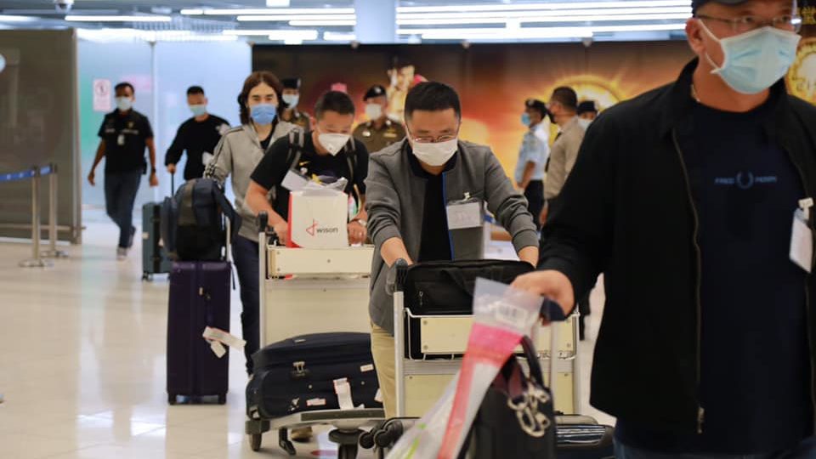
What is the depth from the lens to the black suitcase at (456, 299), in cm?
366.2
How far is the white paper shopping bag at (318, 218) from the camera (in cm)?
547.3
